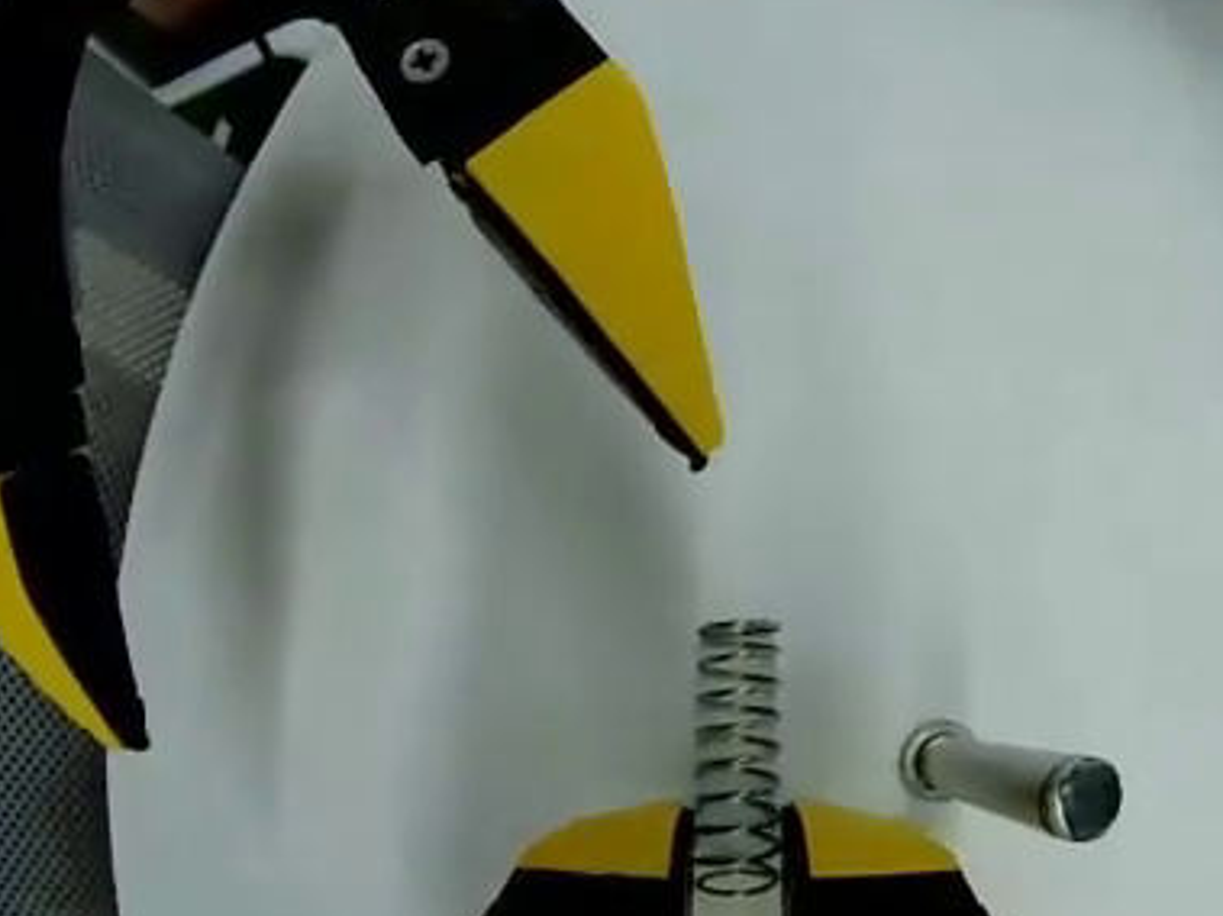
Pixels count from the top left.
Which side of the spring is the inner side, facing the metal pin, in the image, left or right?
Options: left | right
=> right
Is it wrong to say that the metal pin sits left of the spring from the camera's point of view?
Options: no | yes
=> yes
